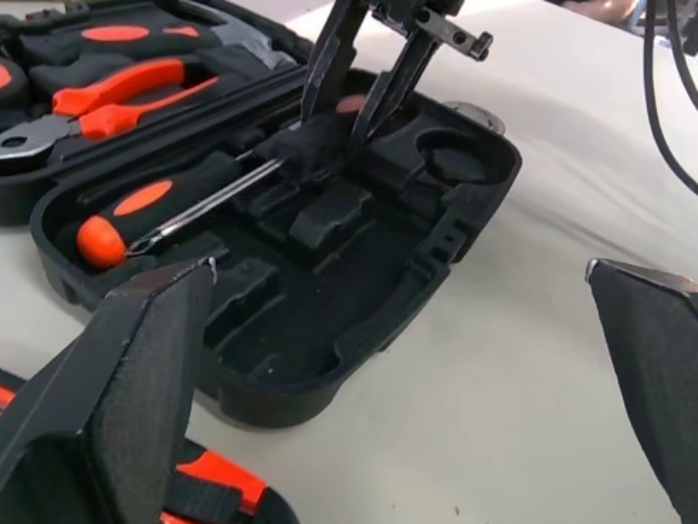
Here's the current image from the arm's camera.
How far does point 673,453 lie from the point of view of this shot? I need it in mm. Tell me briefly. The distance between the lens and point 673,453 is 76mm.
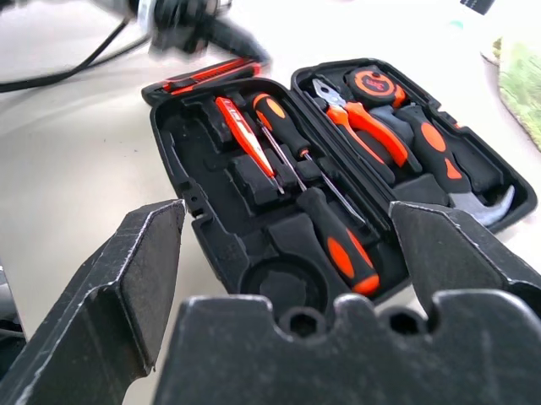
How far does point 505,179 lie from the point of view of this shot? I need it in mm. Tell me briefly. The distance between the lens and point 505,179 is 274mm.
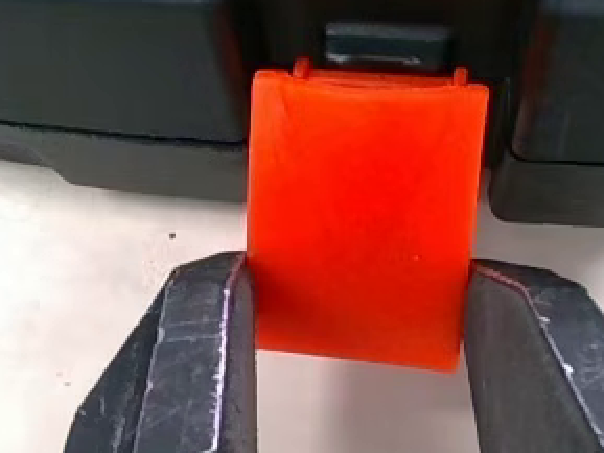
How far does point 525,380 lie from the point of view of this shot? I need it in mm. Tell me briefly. The distance between the lens and point 525,380 is 81mm.
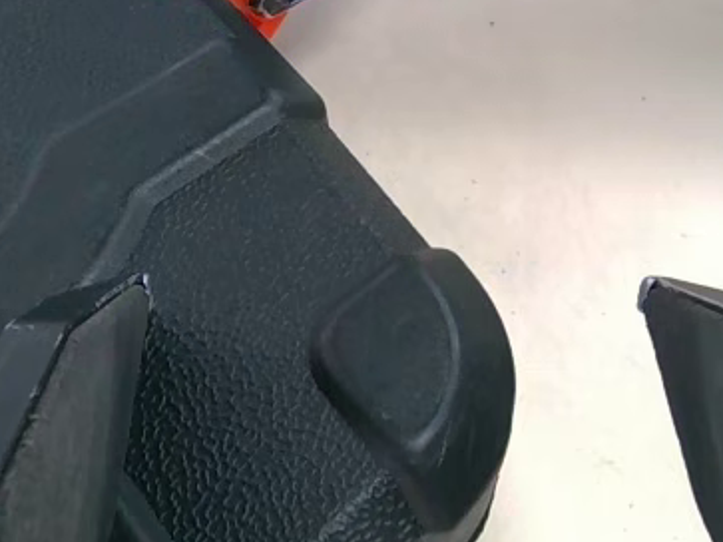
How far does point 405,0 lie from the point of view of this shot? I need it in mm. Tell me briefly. The distance between the lens and point 405,0 is 208mm.
